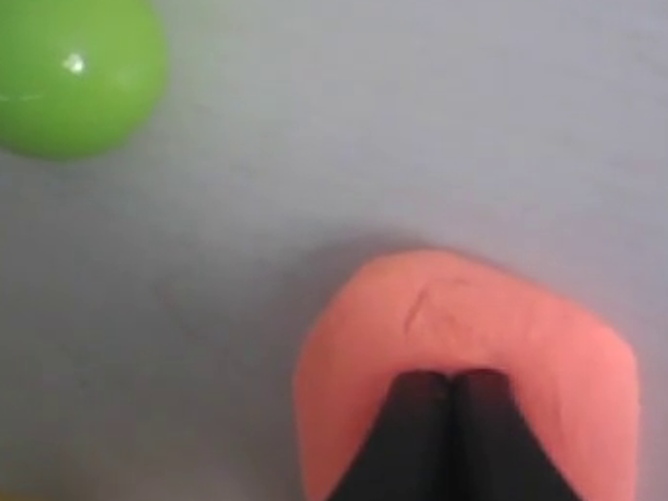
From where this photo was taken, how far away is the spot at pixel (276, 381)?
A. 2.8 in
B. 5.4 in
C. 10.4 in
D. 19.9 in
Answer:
B
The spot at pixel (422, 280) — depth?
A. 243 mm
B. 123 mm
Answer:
B
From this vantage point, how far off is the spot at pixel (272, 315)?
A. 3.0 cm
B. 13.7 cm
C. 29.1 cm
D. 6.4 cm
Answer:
B
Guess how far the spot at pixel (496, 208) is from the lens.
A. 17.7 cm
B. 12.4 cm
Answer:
B
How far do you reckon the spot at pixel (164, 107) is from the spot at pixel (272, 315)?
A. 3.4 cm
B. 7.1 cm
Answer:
A
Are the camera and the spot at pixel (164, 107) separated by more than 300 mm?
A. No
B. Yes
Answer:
A
